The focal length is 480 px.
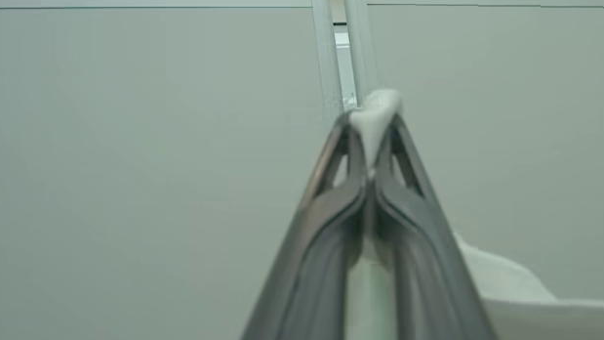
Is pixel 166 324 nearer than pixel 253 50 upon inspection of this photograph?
Yes

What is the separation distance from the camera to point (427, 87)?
0.68 meters

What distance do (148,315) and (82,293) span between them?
0.267 feet

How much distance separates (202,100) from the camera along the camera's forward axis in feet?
2.22

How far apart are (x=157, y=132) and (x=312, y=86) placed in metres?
0.22

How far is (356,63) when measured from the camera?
2.183ft

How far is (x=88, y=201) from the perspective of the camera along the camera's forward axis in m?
0.64

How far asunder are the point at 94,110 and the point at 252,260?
289 millimetres

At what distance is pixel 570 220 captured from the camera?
0.65m

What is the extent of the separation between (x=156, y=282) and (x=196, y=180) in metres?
0.13

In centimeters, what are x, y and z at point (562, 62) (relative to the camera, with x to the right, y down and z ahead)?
(42.9, -17.4, 72.6)

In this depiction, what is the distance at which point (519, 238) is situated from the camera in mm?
634

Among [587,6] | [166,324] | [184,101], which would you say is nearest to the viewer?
[166,324]

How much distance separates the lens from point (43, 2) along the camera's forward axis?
26.62 inches

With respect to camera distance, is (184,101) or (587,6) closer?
(184,101)

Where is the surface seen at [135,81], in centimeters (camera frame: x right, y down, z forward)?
(-22.7, -12.3, 67.1)

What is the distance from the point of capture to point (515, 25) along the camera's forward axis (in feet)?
2.42

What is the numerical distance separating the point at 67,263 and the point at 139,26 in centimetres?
32.5

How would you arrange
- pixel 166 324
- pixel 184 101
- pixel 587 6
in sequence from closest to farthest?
1. pixel 166 324
2. pixel 184 101
3. pixel 587 6

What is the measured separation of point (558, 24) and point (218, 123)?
0.58m

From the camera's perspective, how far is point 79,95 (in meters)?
0.66

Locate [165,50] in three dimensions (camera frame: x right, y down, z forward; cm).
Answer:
(-19.3, -17.1, 68.5)
